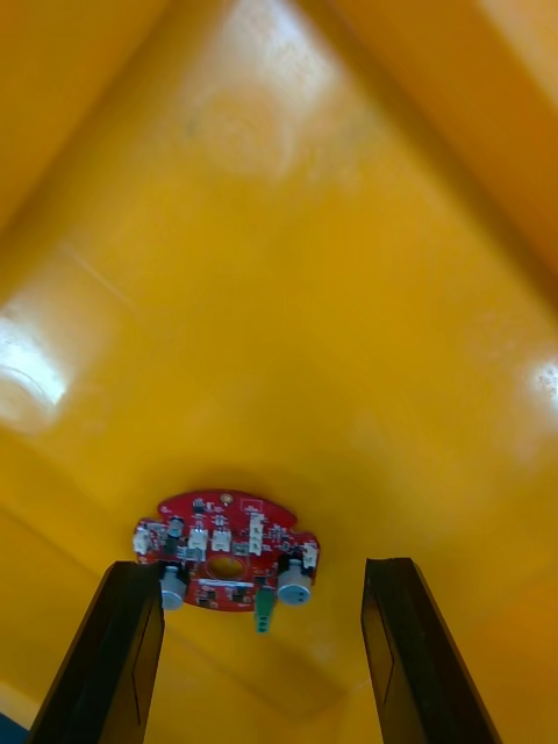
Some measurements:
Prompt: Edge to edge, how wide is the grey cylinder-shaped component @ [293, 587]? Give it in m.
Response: 0.015 meters

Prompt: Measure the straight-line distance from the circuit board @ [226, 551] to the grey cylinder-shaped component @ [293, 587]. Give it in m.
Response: 0.036 meters

